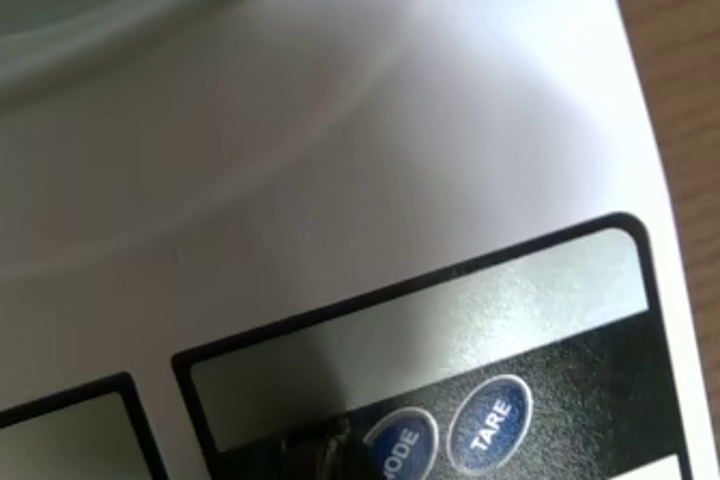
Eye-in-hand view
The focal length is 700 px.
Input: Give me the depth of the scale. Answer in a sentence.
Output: In camera coordinates, the scale has a depth of 91 millimetres.
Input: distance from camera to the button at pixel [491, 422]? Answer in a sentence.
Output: From the lens, the button at pixel [491, 422] is about 99 millimetres away.
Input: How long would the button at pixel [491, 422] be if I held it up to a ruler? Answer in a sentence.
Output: The true length of the button at pixel [491, 422], not its pixel size, is 15 millimetres.
